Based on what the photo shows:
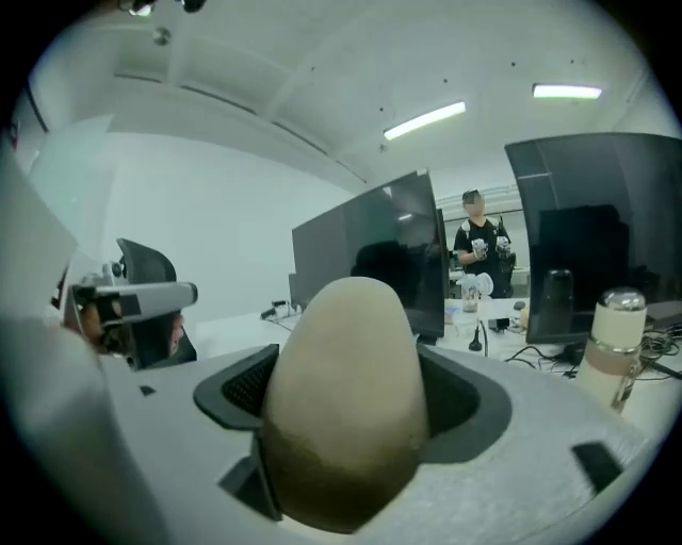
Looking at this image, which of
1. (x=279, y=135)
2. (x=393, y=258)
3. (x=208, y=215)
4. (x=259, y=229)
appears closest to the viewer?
(x=393, y=258)

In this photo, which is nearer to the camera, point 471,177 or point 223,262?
point 223,262

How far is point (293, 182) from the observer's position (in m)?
2.217

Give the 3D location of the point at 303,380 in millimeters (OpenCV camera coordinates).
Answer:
(-20, 57, 72)

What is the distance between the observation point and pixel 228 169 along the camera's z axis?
60.03 inches

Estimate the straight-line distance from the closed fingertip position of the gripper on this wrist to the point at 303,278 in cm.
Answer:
62.3

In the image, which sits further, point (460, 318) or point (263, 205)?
point (263, 205)

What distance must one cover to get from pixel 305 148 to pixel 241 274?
7.905 feet

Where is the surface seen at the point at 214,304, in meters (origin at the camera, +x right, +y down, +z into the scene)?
(-1.310, 0.373, 1.381)

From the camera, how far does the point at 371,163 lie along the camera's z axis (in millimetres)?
3296

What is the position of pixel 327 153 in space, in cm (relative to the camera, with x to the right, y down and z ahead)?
(-29.6, -236.4, 287.9)

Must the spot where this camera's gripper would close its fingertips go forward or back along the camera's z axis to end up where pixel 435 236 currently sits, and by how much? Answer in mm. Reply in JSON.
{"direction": "forward", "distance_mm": 197}

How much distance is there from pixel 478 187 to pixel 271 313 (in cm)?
355.0

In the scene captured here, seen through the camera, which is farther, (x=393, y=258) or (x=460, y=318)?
(x=460, y=318)

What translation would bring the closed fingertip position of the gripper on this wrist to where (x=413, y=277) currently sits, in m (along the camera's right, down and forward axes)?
(0.170, -0.034, 0.240)

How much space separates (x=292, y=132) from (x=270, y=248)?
7.317 ft

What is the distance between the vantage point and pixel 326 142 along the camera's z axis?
2.730 meters

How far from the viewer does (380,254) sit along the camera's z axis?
16.02 inches

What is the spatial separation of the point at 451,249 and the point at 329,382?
12.506 ft

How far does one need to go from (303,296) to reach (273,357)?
2.140 feet

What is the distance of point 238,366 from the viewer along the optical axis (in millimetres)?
66

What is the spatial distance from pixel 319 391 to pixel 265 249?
6.619ft

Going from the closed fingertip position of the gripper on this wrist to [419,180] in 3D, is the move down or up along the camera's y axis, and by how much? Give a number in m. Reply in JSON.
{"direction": "up", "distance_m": 0.248}

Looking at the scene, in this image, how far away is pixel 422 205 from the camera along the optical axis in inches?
12.31

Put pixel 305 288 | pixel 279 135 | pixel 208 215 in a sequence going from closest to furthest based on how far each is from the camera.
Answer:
1. pixel 305 288
2. pixel 208 215
3. pixel 279 135

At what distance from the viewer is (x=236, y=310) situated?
153.2cm

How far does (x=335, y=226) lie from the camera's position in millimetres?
523
